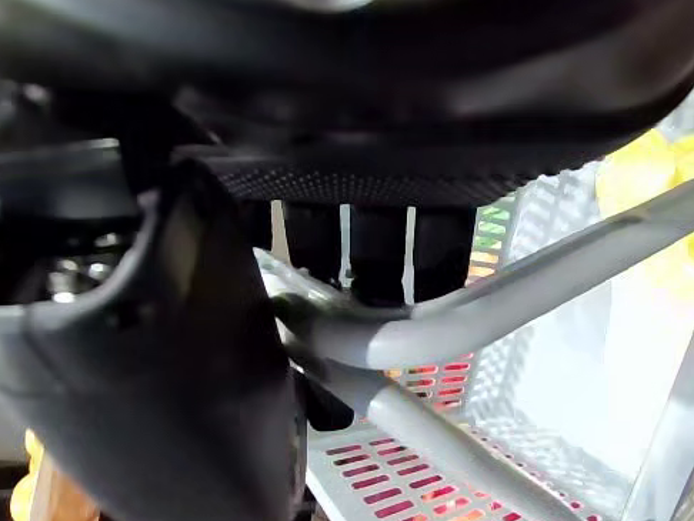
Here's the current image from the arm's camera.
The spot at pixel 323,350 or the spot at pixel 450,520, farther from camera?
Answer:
the spot at pixel 450,520
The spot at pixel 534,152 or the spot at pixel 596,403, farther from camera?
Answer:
the spot at pixel 596,403
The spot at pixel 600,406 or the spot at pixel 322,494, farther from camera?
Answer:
the spot at pixel 600,406
